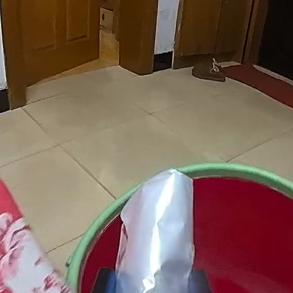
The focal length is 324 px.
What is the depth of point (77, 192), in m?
1.09
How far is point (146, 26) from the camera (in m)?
1.82
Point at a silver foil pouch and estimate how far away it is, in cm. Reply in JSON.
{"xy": [159, 263], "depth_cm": 10.6}
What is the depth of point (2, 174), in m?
1.14
